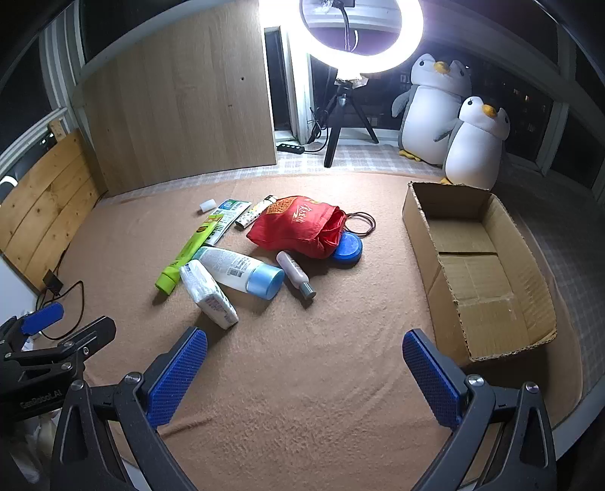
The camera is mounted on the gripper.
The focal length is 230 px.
For an observer opposite the camera and looking at it, does the green tube appear to the left of the blue round lid? no
If the camera image were flipped horizontally, on which side of the tissue pack would the blue round lid appear, right or left? left
If the small pink bottle at 295,274 and the green tube swapped places, which one would move leftward in the picture, the green tube or the small pink bottle at 295,274? the small pink bottle
A time-of-flight sensor at the camera times light round trips. Which gives the shorter round trip: the small white cap at 207,206 or the tissue pack? the tissue pack
After a top-bottom mirror of this image, would the tissue pack sit in the left or right half? left
